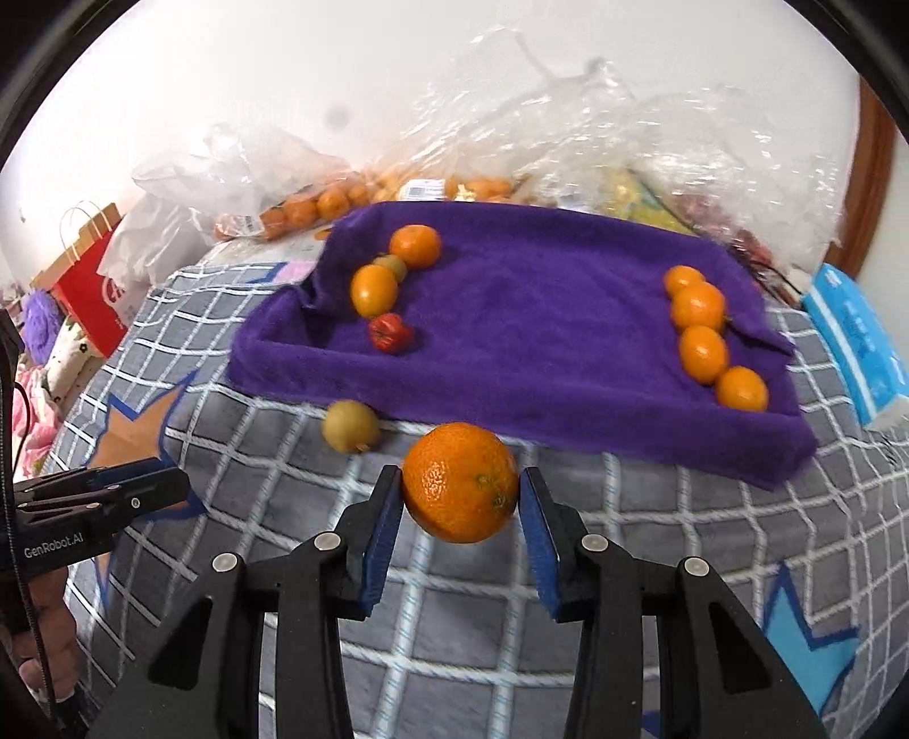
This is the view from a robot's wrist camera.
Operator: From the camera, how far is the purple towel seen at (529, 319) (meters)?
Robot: About 0.226 meters from the camera.
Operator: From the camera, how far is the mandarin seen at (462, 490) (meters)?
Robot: About 0.100 meters from the camera.
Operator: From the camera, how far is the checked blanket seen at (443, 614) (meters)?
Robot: About 0.121 meters from the camera.
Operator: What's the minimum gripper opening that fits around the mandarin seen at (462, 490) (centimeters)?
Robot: About 3.7 centimeters, judging by the image.
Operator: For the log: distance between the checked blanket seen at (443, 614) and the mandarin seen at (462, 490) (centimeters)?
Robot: Somewhere around 6.5 centimeters.
